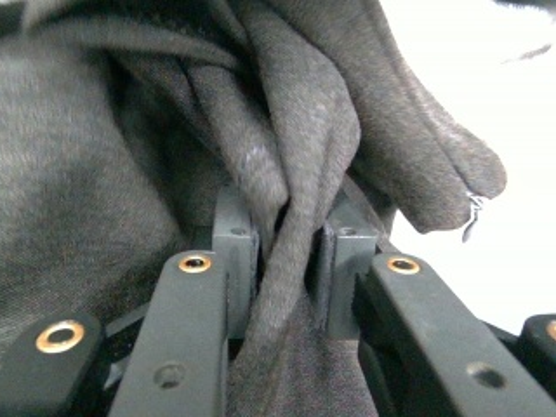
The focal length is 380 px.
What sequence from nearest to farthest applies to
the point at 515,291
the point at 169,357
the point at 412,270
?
the point at 169,357
the point at 412,270
the point at 515,291

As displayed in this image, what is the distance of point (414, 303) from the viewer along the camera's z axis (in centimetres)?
6.8

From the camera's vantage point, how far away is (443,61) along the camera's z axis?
231 mm

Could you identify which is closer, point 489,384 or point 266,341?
point 489,384

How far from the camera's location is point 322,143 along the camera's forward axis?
3.44 inches

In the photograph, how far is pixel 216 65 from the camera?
9.8cm

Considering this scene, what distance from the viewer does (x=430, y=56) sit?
0.750 ft

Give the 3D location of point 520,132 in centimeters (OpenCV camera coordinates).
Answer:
(14.1, -4.4, 22.9)

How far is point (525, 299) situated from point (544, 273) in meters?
0.02

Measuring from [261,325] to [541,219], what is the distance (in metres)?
0.19

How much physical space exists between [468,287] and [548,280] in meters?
0.05

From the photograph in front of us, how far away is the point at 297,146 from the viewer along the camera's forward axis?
86 mm

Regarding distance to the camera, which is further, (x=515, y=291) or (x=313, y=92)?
(x=515, y=291)

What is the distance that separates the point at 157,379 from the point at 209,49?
79 mm

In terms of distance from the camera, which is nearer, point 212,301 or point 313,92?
point 212,301

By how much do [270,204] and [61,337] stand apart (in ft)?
0.15

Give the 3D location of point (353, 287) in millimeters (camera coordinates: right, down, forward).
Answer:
(17, 19, 90)

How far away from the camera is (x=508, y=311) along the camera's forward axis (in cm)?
18.2

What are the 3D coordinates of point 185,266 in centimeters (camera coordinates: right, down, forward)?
(-1.9, 1.2, 7.4)

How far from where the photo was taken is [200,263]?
76 millimetres

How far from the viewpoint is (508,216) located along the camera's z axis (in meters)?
0.20

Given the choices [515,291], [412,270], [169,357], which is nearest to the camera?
[169,357]
